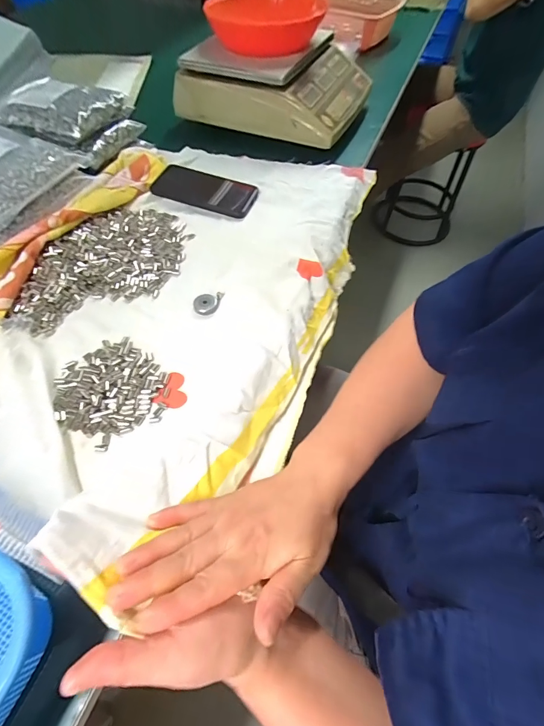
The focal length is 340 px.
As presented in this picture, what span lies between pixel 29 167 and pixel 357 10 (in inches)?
35.12

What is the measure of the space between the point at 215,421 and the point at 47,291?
29.4cm

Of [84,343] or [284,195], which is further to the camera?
[284,195]

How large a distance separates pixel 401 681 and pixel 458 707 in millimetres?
28

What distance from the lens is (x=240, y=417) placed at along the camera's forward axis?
13.01 inches

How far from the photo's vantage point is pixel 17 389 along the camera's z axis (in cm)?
35.9

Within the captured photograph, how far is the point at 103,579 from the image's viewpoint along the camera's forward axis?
0.21 meters

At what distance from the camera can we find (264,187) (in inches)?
22.68

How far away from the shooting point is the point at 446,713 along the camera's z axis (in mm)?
167

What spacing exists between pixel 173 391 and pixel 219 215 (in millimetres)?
312

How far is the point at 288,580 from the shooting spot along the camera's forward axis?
210mm

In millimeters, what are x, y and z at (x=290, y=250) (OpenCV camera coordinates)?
(26, -157, 483)

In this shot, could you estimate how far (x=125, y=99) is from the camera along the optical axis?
22.46 inches

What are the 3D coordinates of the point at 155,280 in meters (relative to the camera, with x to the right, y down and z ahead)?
(-0.155, -0.110, 0.457)

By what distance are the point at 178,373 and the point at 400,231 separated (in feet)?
5.02

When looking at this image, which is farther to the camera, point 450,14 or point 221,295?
point 450,14

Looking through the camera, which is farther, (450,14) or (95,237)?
(450,14)

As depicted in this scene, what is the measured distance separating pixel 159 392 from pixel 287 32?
60.6 cm

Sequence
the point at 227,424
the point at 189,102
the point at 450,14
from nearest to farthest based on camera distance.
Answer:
the point at 227,424 → the point at 189,102 → the point at 450,14

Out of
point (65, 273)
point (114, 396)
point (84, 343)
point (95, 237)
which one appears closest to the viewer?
point (114, 396)

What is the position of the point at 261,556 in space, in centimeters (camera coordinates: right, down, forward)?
(-0.7, 12.3, 21.8)

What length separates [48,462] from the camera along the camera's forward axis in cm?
31.3

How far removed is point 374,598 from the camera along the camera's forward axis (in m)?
0.29
